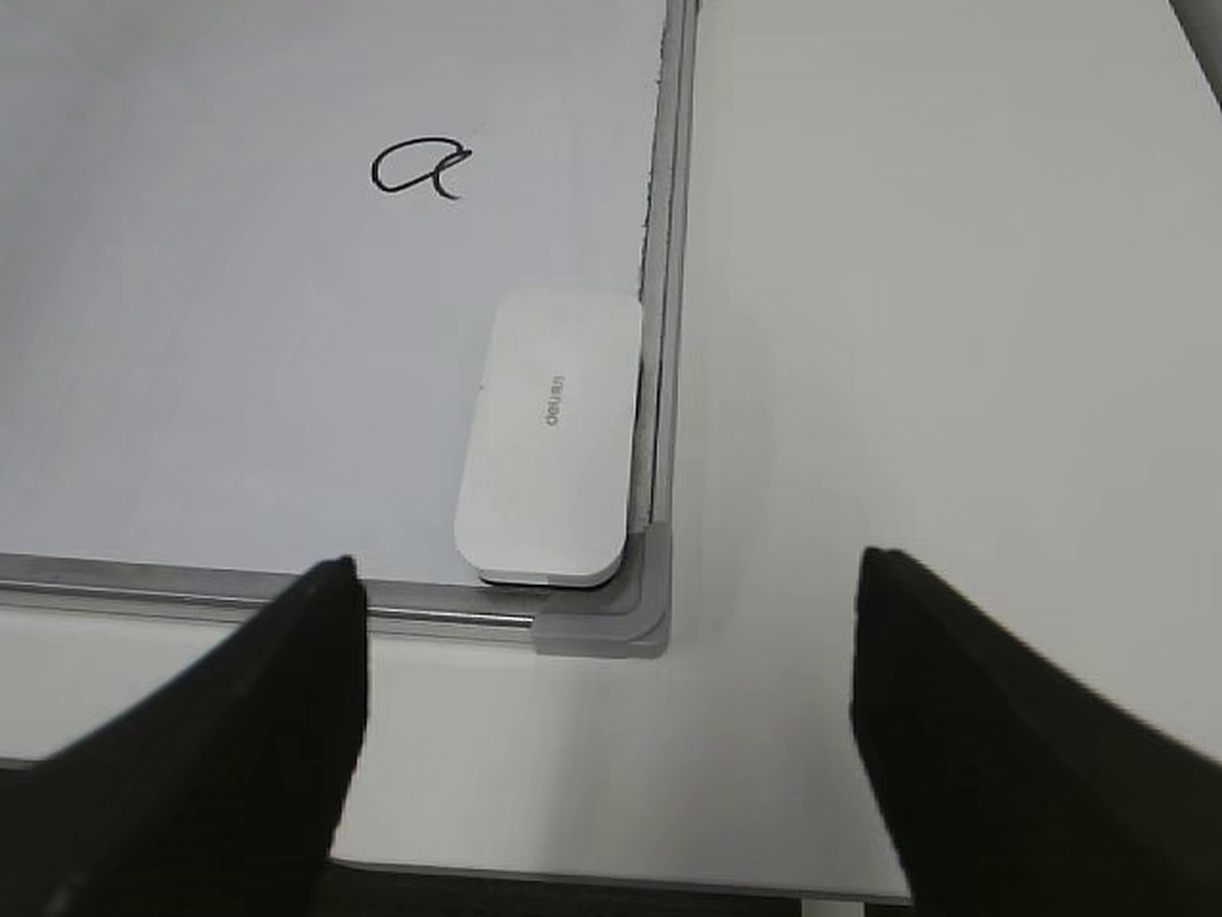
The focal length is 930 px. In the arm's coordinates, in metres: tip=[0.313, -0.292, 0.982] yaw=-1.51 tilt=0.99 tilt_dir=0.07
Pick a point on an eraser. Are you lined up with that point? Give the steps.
Eraser: pixel (550, 438)
Where the gripper would land if it went straight down: (599, 855)
Error right in the picture ≈ -0.017 m
Error up in the picture ≈ 0.139 m
Picture right, in the arm's axes = (cos(yaw), sin(yaw)) = (cos(-1.51), sin(-1.51)) = (0.061, -0.998)
Picture up, in the arm's axes = (-sin(yaw), cos(yaw)) = (0.998, 0.061)
Move = error right * picture right + error up * picture up = -0.017 * (0.061, -0.998) + 0.139 * (0.998, 0.061) = (0.138, 0.025) m
Goal = tip + move = (0.313, -0.292) + (0.138, 0.025) = (0.451, -0.267) m
Distance to move = sqrt(0.138^2 + 0.025^2) = 0.140 m
Lined up (within 0.02 m)? 0.140 >= 0.02, so no
